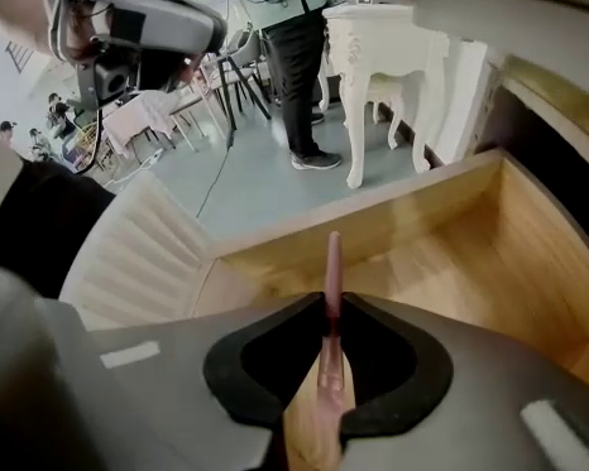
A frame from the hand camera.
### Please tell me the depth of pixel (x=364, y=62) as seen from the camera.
17.0 inches

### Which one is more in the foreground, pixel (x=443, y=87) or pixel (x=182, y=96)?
pixel (x=443, y=87)

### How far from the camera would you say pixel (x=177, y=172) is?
60.3 inches

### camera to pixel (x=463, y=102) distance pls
17.1 inches

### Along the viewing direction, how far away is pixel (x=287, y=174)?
44.4 inches

